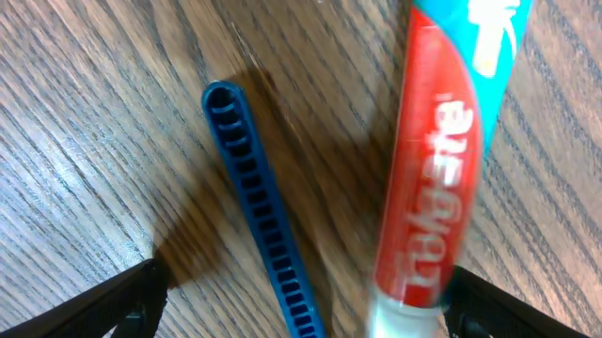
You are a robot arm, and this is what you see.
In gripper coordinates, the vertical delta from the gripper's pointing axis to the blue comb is 2.3 centimeters up.
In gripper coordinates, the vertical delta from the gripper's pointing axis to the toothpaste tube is 3.6 centimeters up.
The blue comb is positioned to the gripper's left.
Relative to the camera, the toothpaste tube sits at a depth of 7.7 centimeters.
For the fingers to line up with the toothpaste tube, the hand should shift 3.5 centimeters to the right.
